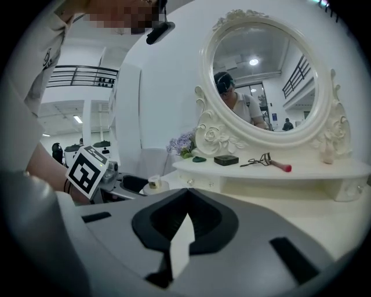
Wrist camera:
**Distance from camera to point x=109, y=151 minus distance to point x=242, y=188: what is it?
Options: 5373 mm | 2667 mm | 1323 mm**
1323 mm

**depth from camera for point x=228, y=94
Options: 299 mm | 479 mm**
299 mm

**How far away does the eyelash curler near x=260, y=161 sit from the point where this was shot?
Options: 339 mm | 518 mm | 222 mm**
222 mm

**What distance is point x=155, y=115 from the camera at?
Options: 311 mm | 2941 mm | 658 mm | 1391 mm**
658 mm

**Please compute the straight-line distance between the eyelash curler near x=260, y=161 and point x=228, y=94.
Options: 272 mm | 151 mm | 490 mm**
272 mm

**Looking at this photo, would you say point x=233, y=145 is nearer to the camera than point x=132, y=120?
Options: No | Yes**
Yes

